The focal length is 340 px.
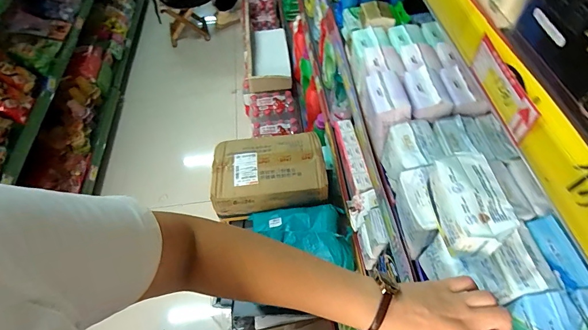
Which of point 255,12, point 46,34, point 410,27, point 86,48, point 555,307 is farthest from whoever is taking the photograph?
point 255,12

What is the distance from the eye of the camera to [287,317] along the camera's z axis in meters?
1.00

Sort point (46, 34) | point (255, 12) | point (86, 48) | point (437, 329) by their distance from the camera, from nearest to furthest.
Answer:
point (437, 329) → point (46, 34) → point (86, 48) → point (255, 12)

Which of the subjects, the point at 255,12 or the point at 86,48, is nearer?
the point at 86,48

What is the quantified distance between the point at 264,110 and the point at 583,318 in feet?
5.21

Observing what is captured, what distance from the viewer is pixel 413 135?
1.801 feet

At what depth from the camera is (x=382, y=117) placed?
1.860ft

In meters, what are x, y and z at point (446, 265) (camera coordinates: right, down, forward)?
(0.195, 0.129, 0.439)

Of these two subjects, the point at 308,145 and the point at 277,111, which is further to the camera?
the point at 277,111

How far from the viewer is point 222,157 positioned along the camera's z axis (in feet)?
3.82

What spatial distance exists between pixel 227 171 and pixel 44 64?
1.18 metres

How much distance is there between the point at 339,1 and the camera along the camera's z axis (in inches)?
36.26

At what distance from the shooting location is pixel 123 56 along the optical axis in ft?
7.92

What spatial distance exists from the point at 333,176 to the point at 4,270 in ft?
3.89

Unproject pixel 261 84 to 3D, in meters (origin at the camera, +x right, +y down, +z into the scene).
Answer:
(-0.180, -0.445, 1.895)

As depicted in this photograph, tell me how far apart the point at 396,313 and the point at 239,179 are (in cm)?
80.5

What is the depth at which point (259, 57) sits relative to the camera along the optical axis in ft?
7.17

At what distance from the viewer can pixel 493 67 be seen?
264 millimetres

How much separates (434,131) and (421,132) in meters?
0.03

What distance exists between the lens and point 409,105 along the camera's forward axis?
56.9 cm

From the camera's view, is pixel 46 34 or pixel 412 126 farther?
pixel 46 34

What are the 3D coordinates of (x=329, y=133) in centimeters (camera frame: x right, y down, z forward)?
(13.5, -11.7, 127.9)

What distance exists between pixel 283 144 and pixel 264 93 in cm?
82.1
